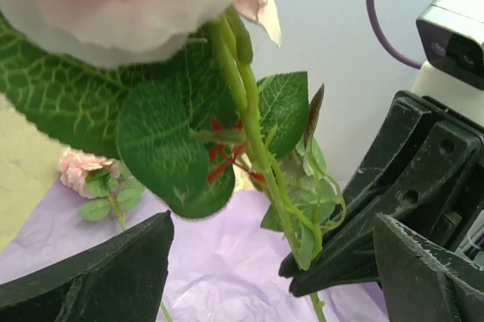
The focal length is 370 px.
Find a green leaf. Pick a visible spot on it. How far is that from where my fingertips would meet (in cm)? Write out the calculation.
Where the fingertips would meet: pixel (272, 223), depth ≈ 14.8 cm
Green leaf: pixel (283, 87), depth ≈ 14.8 cm
Forward = object depth - fingertip depth = 14.8 - 14.8 = 0.0 cm
Right of the fingertips ≈ 0.4 cm
Down from the fingertips ≈ -5.4 cm
Total distance = √(forward² + right² + down²) = √(0.0² + 0.4² + (-5.4)²) = 5.4 cm
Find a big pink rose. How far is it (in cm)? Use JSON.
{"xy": [110, 7], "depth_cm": 7.2}
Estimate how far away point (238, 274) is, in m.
0.559
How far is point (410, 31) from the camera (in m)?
0.685
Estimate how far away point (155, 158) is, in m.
0.105
